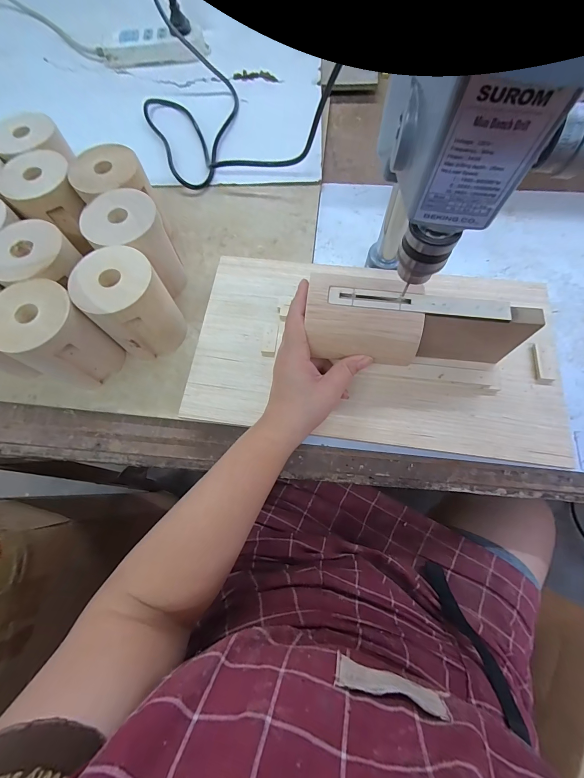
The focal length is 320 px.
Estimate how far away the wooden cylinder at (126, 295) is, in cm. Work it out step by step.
Opposite edges: (84, 256), (177, 349)
Actual size ≈ 14.3 cm
Size in the image = √((177 − 84)² + (349 − 256)²) = 132 px
Distance from the camera = focal length × actual size / size in the image = 320 × 14.3 / 132 = 34.7 cm
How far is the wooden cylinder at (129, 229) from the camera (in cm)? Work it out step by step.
Opposite edges: (80, 216), (186, 281)
Actual size ≈ 14.6 cm
Size in the image = √((186 − 80)² + (281 − 216)²) = 124 px
Distance from the camera = focal length × actual size / size in the image = 320 × 14.6 / 124 = 37.7 cm
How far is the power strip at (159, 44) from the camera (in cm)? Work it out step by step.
Opposite edges: (97, 51), (205, 41)
Actual size ≈ 18.6 cm
Size in the image = √((205 − 97)² + (51 − 41)²) = 108 px
Distance from the camera = focal length × actual size / size in the image = 320 × 18.6 / 108 = 55.1 cm
